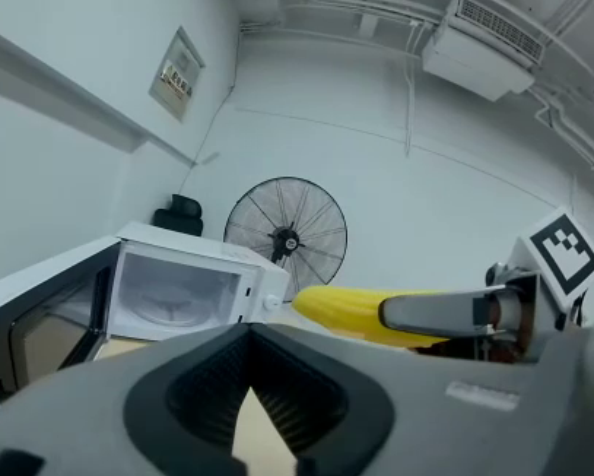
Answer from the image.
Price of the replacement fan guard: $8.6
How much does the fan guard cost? The fan guard costs $8.6.
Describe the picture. A wrist-level view shows a gripper in front of an open white microwave, with a yellow object held by another gripper on the right and a large fan against a white wall.
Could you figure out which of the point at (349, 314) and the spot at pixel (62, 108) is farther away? the spot at pixel (62, 108)
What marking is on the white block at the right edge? It has a black and white square fiducial marker pattern.
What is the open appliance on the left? It is a white microwave with its door open.
